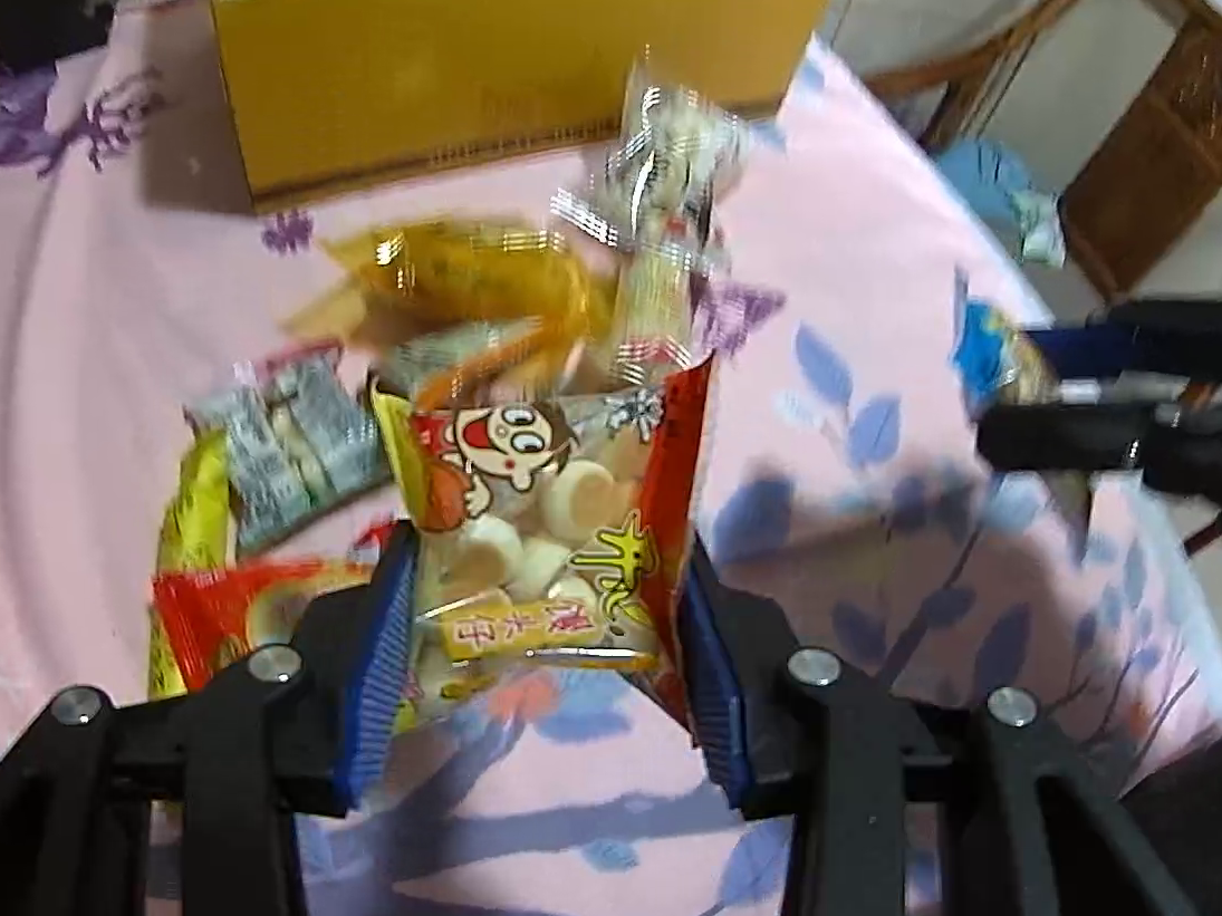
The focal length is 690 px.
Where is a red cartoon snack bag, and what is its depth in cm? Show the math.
Location: (550, 516)
Opposite edges: (413, 519), (687, 540)
Size in pixels = √((687 - 413)² + (540 - 519)²) = 275 px
Physical size ≈ 4.5 cm
Distance = focal length · physical size / size in pixels = 690 · 4.5 / 275 = 11.3 cm
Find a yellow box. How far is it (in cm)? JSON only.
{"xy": [383, 37], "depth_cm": 25.9}
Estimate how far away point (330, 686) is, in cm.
7.6
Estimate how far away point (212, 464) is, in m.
0.220
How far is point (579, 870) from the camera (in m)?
0.178
